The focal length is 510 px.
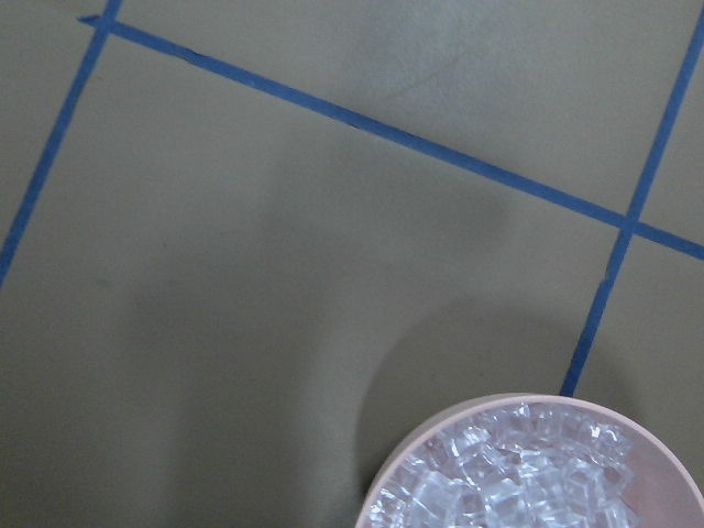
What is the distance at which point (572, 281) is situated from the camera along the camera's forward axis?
1.202 ft

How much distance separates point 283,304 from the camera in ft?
1.179

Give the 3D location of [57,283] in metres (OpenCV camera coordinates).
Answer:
(-0.207, 0.015, 0.355)

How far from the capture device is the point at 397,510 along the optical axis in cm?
30.4

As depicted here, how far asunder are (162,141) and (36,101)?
9.3 cm

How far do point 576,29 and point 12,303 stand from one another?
44.8 cm

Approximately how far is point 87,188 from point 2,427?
17.6 cm

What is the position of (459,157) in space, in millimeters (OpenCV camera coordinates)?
(76, -75, 365)

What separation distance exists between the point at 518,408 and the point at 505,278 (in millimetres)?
95

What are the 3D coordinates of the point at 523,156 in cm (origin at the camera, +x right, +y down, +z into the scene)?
(12.2, -7.6, 36.7)

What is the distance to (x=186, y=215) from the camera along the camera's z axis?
359 mm

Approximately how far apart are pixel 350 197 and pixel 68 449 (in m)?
0.264

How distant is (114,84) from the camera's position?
36.0 cm

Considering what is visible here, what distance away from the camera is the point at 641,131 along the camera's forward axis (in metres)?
0.370

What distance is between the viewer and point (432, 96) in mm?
365

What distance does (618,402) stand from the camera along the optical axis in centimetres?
36.6

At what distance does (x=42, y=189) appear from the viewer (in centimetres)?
35.6

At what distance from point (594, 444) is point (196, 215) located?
29.6 centimetres
